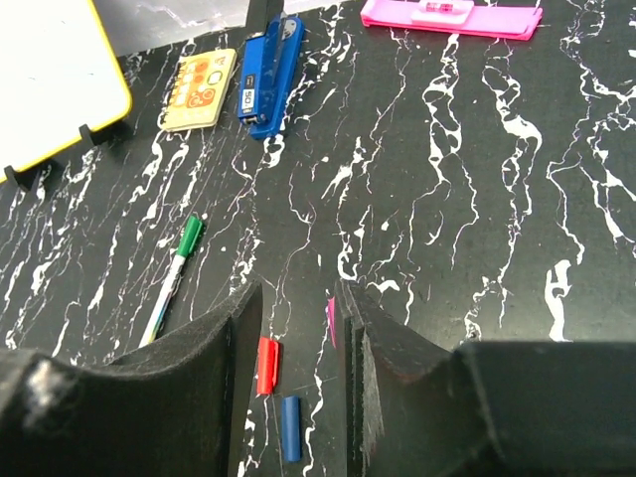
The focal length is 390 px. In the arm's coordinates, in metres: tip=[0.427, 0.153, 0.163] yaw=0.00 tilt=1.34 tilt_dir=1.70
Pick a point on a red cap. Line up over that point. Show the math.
Red cap: pixel (266, 366)
Where the gripper would land: (397, 344)
Gap right in the picture ≈ -0.099 m
Gap up in the picture ≈ -0.010 m
Picture right, in the arm's axes = (cos(yaw), sin(yaw)) = (cos(0.00), sin(0.00)) = (1.000, 0.000)
Picture up, in the arm's axes = (-sin(yaw), cos(yaw)) = (0.000, 1.000)
Move = gap right * picture right + gap up * picture up = -0.099 * (1.000, 0.000) + (-0.010) * (0.000, 1.000) = (-0.099, -0.010) m
Target = tip + move = (0.427, 0.153) + (-0.099, -0.010) = (0.328, 0.143) m
Length of the move = sqrt((-0.099)^2 + (-0.010)^2) = 0.100 m
Lined up already (within 0.02 m)? 0.100 >= 0.02, so no
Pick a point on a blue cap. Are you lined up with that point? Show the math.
Blue cap: pixel (290, 427)
Where the gripper would land: (397, 344)
Gap right in the picture ≈ -0.078 m
Gap up in the picture ≈ -0.052 m
Picture right, in the arm's axes = (cos(yaw), sin(yaw)) = (cos(0.00), sin(0.00)) = (1.000, 0.000)
Picture up, in the arm's axes = (-sin(yaw), cos(yaw)) = (0.000, 1.000)
Move = gap right * picture right + gap up * picture up = -0.078 * (1.000, 0.000) + (-0.052) * (0.000, 1.000) = (-0.078, -0.052) m
Target = tip + move = (0.427, 0.153) + (-0.078, -0.052) = (0.349, 0.101) m
Length of the move = sqrt((-0.078)^2 + (-0.052)^2) = 0.094 m
Lined up (within 0.02 m)? 0.094 >= 0.02, so no
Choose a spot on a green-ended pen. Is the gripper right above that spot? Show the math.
Green-ended pen: pixel (174, 272)
Where the gripper would land: (397, 344)
Gap right in the picture ≈ -0.205 m
Gap up in the picture ≈ 0.082 m
Picture right, in the arm's axes = (cos(yaw), sin(yaw)) = (cos(0.00), sin(0.00)) = (1.000, 0.000)
Picture up, in the arm's axes = (-sin(yaw), cos(yaw)) = (0.000, 1.000)
Move = gap right * picture right + gap up * picture up = -0.205 * (1.000, 0.000) + 0.082 * (0.000, 1.000) = (-0.205, 0.082) m
Target = tip + move = (0.427, 0.153) + (-0.205, 0.082) = (0.222, 0.235) m
Length of the move = sqrt((-0.205)^2 + 0.082^2) = 0.221 m
Lined up (within 0.02 m)? 0.221 >= 0.02, so no
